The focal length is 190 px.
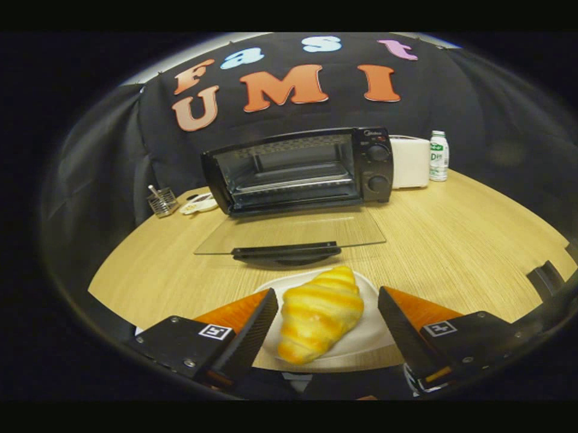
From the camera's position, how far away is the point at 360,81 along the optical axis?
0.571 meters

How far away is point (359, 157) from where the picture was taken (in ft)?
1.054

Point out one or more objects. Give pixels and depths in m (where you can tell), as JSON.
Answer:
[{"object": "wire holder", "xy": [161, 201]}, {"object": "small bottle", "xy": [438, 156], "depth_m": 0.399}, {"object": "white toaster", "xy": [410, 161], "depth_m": 0.375}, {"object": "croissant", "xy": [318, 313]}, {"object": "small white dish", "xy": [200, 205]}, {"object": "dark handle", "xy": [286, 251], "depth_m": 0.262}]

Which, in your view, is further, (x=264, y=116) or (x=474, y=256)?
(x=264, y=116)

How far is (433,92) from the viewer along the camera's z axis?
49.7 centimetres

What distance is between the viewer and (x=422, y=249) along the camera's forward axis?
228 mm

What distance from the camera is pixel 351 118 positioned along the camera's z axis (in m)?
0.695

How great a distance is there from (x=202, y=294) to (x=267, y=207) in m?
0.247

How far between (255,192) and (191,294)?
0.962ft

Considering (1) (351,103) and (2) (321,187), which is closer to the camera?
(2) (321,187)

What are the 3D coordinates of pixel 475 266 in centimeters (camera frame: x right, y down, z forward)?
(24.8, 7.9, 16.0)

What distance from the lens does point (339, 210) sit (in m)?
0.391

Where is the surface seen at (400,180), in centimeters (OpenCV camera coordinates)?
(26.7, -10.4, 41.1)

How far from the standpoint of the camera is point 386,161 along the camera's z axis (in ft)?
1.024

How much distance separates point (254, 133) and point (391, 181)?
27.89 inches

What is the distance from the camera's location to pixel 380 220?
0.329 metres

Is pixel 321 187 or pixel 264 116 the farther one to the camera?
pixel 264 116

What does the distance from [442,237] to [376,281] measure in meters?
0.149
